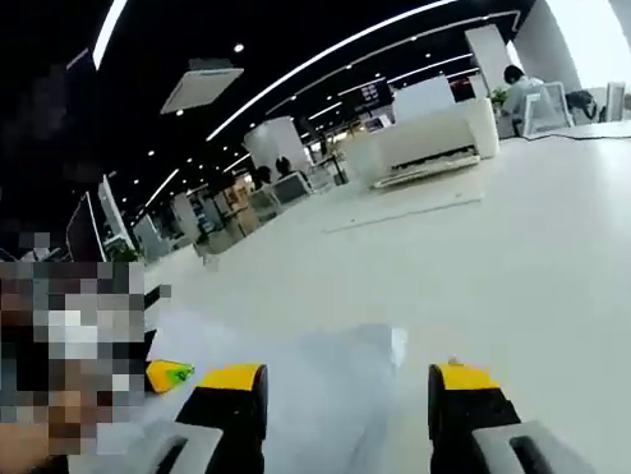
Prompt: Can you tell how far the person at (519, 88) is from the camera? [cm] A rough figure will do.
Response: 171 cm

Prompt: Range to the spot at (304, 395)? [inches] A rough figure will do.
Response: 6 in

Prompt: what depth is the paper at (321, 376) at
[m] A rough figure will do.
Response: 0.16 m

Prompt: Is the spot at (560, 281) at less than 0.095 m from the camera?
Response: no

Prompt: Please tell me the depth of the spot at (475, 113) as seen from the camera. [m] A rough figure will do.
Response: 0.49 m

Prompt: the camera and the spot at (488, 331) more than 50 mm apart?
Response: yes

